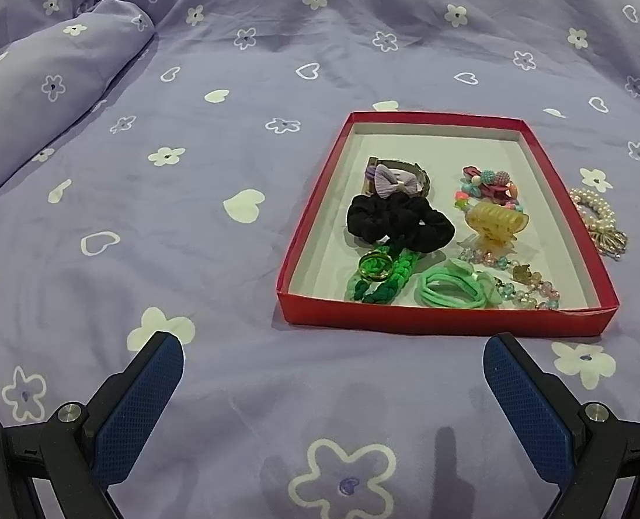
Find the distance between the point at (502, 79) and the camera. Answer in a sentence.
The camera sees the point at (502, 79) at a depth of 45.4 cm.
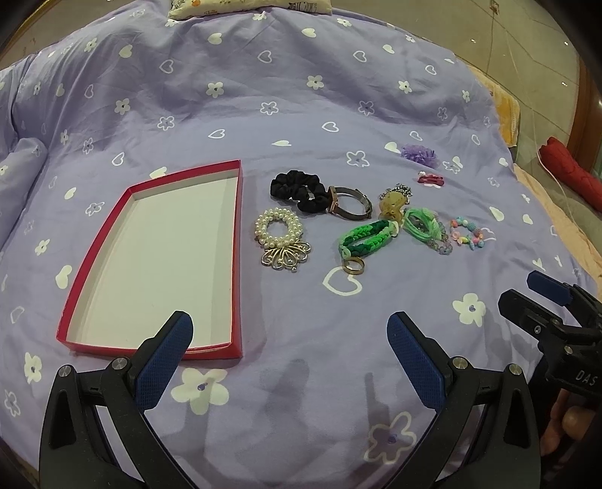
Find the distance between the point at (343, 246) and the camera. Answer in a sentence.
The camera sees the point at (343, 246) at a depth of 23.7 cm.
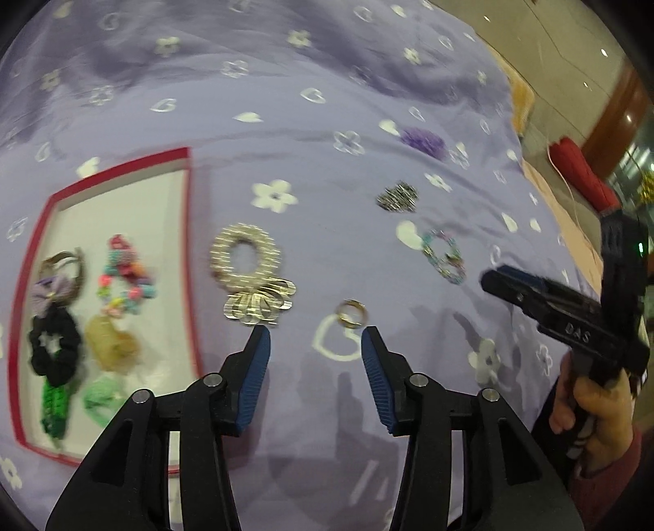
Find the distance between the point at (171, 404) and the camera. Answer in a sentence.
The camera sees the point at (171, 404) at a depth of 6.7 cm.
